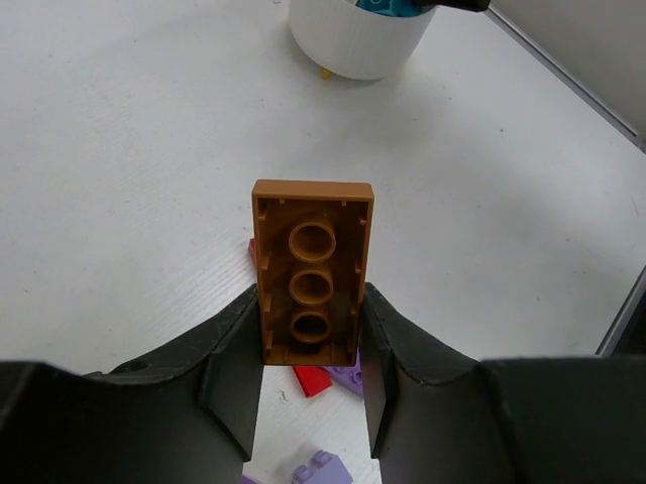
Q: Guess how far the orange brick at (311, 264) is from the lens. (Unit: centimetres) Round it. Number only.
A: 12
Q: Which object lies further away from the lens, the spot at (586, 55) or the spot at (289, 182)?
A: spot at (586, 55)
Q: Is the spot at (341, 358) less than 9.7 cm away from where the picture was taken? (Y/N)
A: N
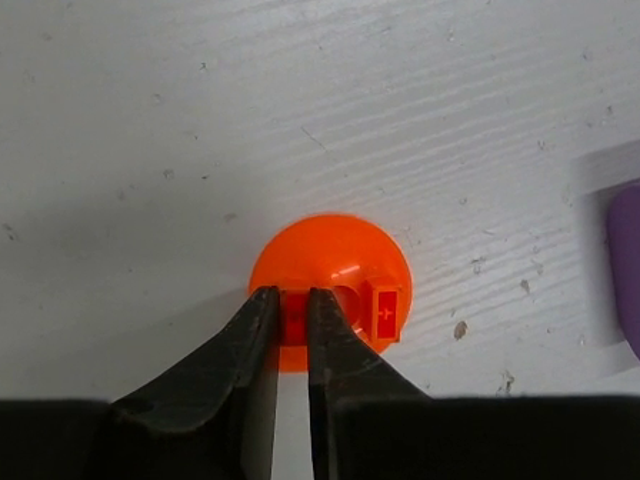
Q: Guess how far the round orange lego at (332, 263) is from the lens. (Unit: centimetres) Round it. Number only.
A: 15
Q: Which object lies further away from the lens, the spot at (37, 125) or the spot at (423, 265)?
A: spot at (423, 265)
Q: Is the spot at (469, 166) less than 40 cm away from where the picture was taken? (Y/N)
A: Y
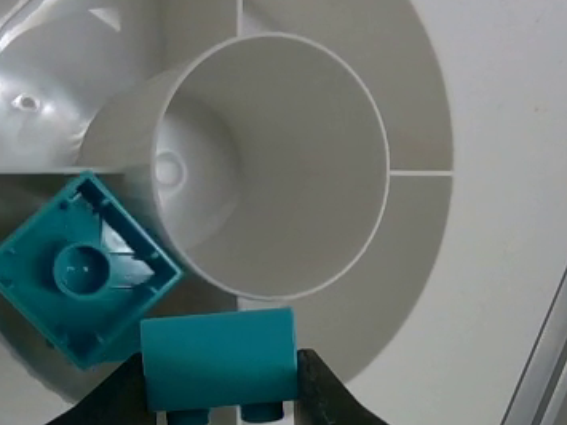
Q: Guess how far the teal brick at (218, 361) is from the lens. (Unit: centimetres) Round it. Number only.
A: 13
Q: Which object lies further away from the lens, the spot at (519, 0) or the spot at (390, 2)?
A: spot at (519, 0)
Q: Is the spot at (288, 246) less than 8.3 cm away from where the picture was taken? (Y/N)
A: N
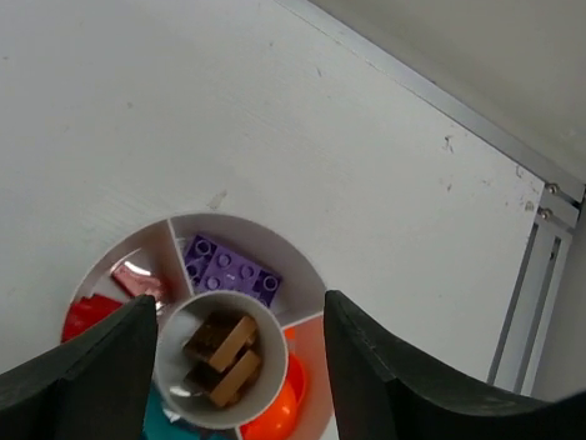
Q: Guess how far the purple brick at (228, 271) is from the lens. (Unit: centimetres) Round it. Number only.
A: 28
Q: Which object lies further away from the lens, the metal rail at (524, 293) or the spot at (166, 394)?
A: metal rail at (524, 293)
Q: Is the spot at (585, 375) less than 20 cm away from where the picture was taken? (Y/N)
A: N
